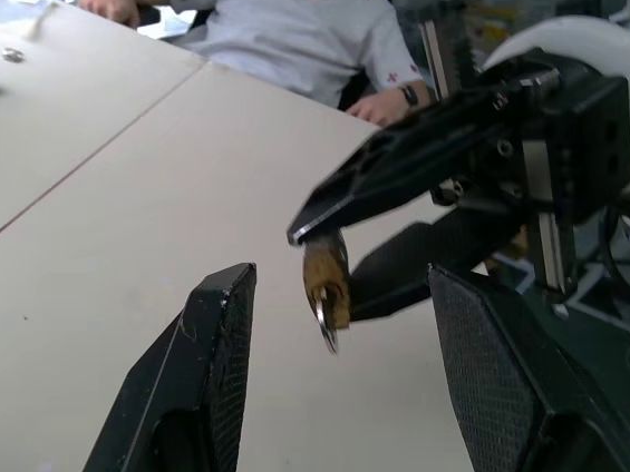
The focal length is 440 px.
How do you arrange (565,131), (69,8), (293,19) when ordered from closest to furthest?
(565,131), (69,8), (293,19)

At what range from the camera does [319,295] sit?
0.359 feet

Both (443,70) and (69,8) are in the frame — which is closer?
(443,70)

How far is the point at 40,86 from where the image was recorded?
408 millimetres

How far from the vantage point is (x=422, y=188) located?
4.58 inches

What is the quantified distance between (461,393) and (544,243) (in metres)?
0.07

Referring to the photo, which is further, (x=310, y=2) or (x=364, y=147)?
(x=310, y=2)

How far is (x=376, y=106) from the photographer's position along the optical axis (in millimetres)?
841

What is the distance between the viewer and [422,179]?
11.5 centimetres

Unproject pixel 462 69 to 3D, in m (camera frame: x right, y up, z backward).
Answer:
(0.049, 0.055, -0.147)

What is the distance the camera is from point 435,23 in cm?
14.1

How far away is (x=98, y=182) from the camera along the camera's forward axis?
0.33 m

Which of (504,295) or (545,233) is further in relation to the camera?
(545,233)

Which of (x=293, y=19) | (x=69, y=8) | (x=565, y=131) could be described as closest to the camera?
(x=565, y=131)

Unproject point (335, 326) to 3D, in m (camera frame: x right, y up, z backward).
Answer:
(0.005, -0.023, -0.111)

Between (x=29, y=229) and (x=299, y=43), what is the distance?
0.73 m

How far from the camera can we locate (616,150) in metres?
0.12

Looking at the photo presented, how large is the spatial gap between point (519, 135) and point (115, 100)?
41.9 cm

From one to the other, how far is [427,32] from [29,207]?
0.903 feet

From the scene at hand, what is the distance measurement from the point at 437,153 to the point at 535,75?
39 millimetres

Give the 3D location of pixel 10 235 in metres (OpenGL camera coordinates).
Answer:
(-0.187, 0.000, -0.263)

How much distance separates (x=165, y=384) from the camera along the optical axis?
0.06 meters

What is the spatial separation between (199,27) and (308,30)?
237 millimetres
